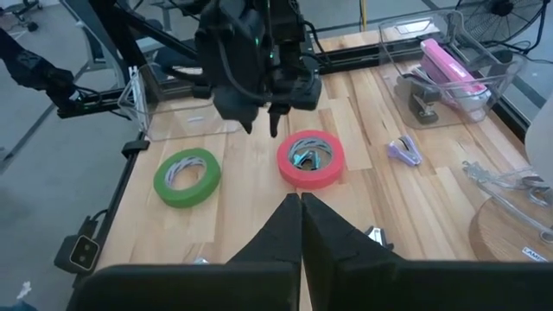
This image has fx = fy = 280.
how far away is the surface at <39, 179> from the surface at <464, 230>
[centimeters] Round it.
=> roughly 241 cm
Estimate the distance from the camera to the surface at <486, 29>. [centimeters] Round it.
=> roughly 193 cm
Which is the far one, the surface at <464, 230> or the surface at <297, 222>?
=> the surface at <464, 230>
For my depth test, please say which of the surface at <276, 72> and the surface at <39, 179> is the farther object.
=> the surface at <39, 179>
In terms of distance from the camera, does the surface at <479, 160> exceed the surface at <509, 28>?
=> no
